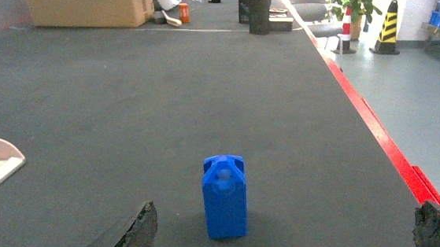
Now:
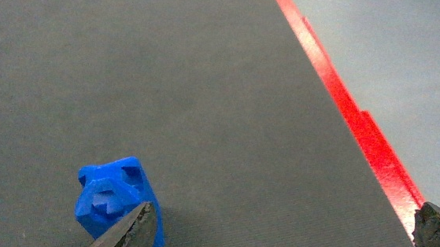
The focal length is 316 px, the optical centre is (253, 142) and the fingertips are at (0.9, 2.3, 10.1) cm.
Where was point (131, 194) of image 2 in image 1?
[239, 175]
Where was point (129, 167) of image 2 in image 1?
[238, 161]
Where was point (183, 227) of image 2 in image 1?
[261, 225]
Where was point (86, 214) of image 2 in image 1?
[210, 183]
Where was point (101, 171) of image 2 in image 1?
[222, 158]
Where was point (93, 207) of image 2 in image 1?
[214, 179]
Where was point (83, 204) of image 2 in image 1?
[208, 176]
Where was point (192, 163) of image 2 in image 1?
[270, 184]
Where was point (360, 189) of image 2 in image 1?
[409, 218]
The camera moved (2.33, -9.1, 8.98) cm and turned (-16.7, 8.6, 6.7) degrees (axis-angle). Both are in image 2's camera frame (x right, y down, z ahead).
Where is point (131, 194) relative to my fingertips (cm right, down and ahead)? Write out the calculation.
Same point in image 1: (239, 175)
Lens distortion: small
With the camera's turn undone = (239, 175) rotated by (16.7, -8.6, -6.7) degrees = (189, 86)
Shift in y = 86 - 194 = -108 px
Pixels from centre = 86 - 142 = -56 px
Depth = (focal length * move down - pixels from centre * move ahead) / shift = (316 * (-9.1) - (-56) * 8.98) / (-108) = (-2875.6 - (-502.88)) / (-108) = -2372.72 / (-108) = 22.0 cm
Right of the camera = (x - centre x) * depth / focal length = (131 - 253) * 22.0 / 316 = -8.5 cm
Down from the camera = (y - centre y) * depth / focal length = (194 - 142) * 22.0 / 316 = 3.6 cm
Offset = (right, down, depth) - fingertips = (-8.5, 3.6, 22.0) - (0.9, 2.3, 10.1) = (-9.4, 1.3, 11.9) cm
Would closing now pinch that exact spot? no
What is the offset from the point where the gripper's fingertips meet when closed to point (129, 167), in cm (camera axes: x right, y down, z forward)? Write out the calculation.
Same point in image 1: (238, 161)
Lens distortion: small
With the camera's turn undone = (238, 161) rotated by (16.7, -8.6, -6.7) degrees = (185, 72)
Shift in y = 72 - 167 = -95 px
Pixels from centre = 72 - 142 = -70 px
Depth = (focal length * move down - pixels from centre * move ahead) / shift = (316 * (-9.1) - (-70) * 8.98) / (-95) = (-2875.6 - (-628.6)) / (-95) = -2247 / (-95) = 23.7 cm
Right of the camera = (x - centre x) * depth / focal length = (129 - 253) * 23.7 / 316 = -9.3 cm
Down from the camera = (y - centre y) * depth / focal length = (167 - 142) * 23.7 / 316 = 1.9 cm
Offset = (right, down, depth) - fingertips = (-9.3, 1.9, 23.7) - (0.9, 2.3, 10.1) = (-10.2, -0.4, 13.6) cm
Would closing now pinch that exact spot? no
